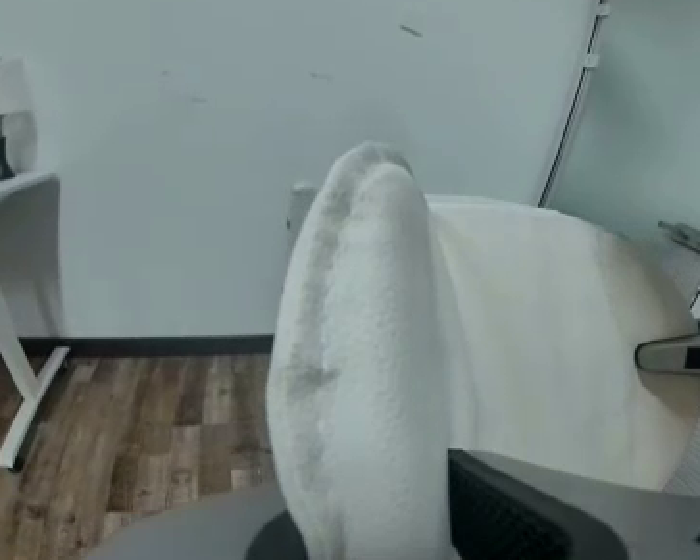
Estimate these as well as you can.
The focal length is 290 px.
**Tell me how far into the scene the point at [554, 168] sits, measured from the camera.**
127.1 centimeters from the camera.

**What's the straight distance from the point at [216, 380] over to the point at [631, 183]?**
I'd say 200.0 centimeters.

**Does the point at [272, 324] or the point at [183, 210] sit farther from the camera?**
The point at [272, 324] is the farther one.

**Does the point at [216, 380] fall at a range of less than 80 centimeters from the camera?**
nope

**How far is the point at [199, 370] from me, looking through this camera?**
It's 122.7 centimeters away.

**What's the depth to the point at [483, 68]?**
103.5 centimeters from the camera.

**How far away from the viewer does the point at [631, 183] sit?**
Maybe 87.2 centimeters.

